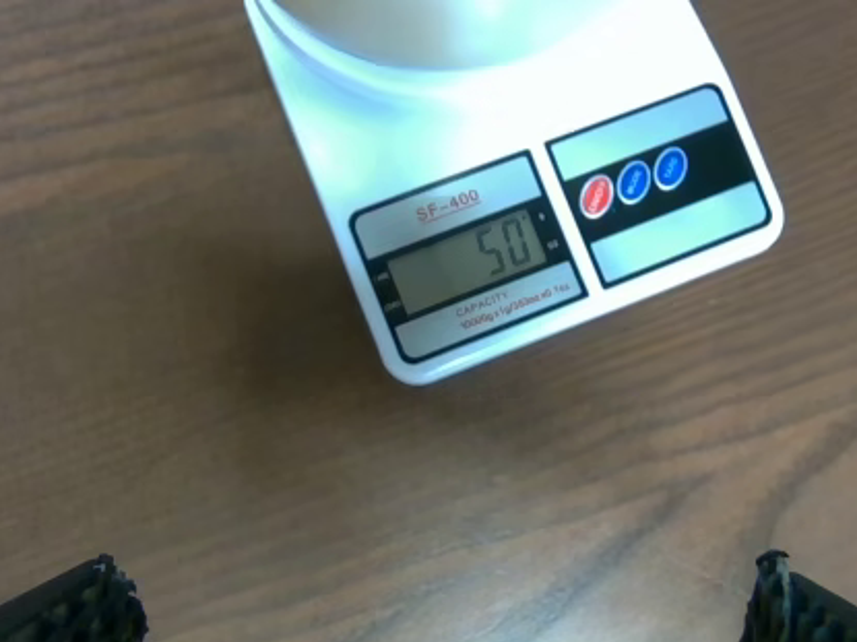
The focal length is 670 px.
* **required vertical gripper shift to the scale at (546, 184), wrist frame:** 2.9 cm up.
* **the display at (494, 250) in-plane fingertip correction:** 1.8 cm to the right, 0.9 cm up.
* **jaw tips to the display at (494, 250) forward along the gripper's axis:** 15.2 cm.
